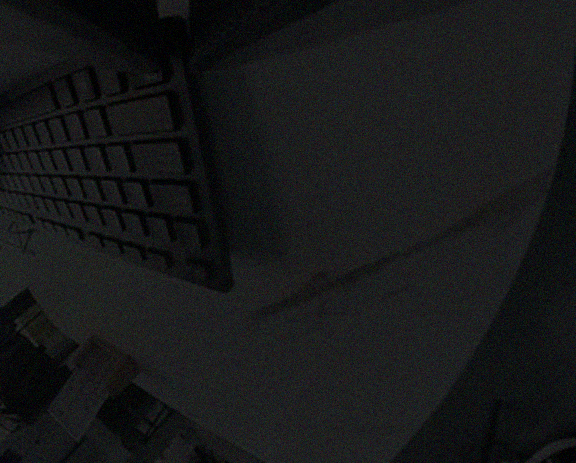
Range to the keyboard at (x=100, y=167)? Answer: approximately 13.7 centimeters
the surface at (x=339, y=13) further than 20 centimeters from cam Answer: nope
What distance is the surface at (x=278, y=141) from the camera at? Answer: approximately 11.9 centimeters
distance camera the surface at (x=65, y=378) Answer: approximately 237.3 centimeters
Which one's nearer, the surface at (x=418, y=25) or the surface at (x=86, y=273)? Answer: the surface at (x=418, y=25)
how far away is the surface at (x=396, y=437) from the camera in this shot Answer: approximately 21.7 centimeters
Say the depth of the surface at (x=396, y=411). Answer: approximately 19.7 centimeters
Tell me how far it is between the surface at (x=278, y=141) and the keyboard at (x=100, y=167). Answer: approximately 9.5 centimeters
